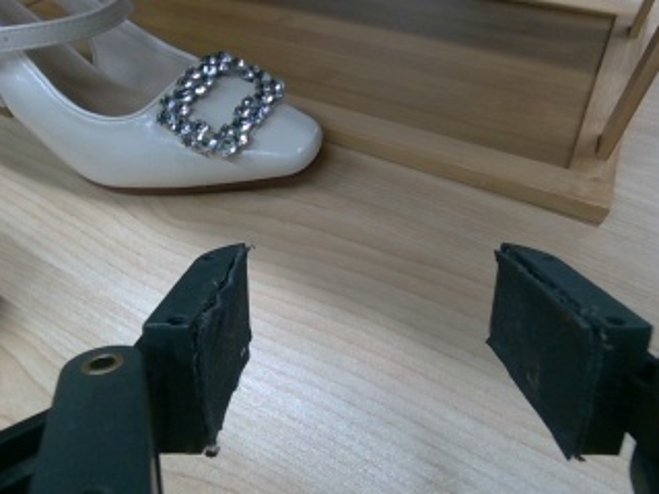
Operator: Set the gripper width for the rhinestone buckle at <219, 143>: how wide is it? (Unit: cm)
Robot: 4.0 centimeters.
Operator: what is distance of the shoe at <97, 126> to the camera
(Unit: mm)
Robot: 190 millimeters.
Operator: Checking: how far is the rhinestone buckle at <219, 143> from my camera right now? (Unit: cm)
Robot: 18.6 centimeters.
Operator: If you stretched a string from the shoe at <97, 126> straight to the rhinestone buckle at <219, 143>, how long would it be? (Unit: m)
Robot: 0.054 meters.
